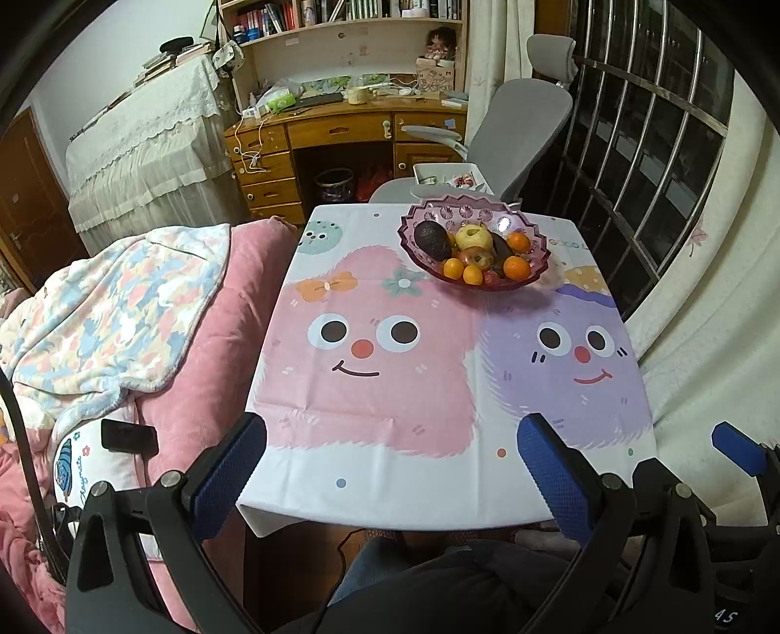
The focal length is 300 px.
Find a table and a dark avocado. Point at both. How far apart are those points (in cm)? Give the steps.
Table: at (371, 454), depth ≈ 36.7 cm
Dark avocado: at (433, 239), depth ≈ 48.3 cm
Difference across the image ≈ 32.7 cm
Depth difference = 48.3 - 36.7 = 11.6 cm
Total distance = √(difference across the image² + depth difference²) = √(32.7² + 11.6²) = 34.7 cm
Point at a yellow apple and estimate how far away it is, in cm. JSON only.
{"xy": [473, 237], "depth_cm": 50.7}
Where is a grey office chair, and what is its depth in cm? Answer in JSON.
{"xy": [522, 122], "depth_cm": 65.3}
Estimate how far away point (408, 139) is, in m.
1.163
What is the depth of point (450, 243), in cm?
49.4
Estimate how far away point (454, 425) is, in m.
0.383
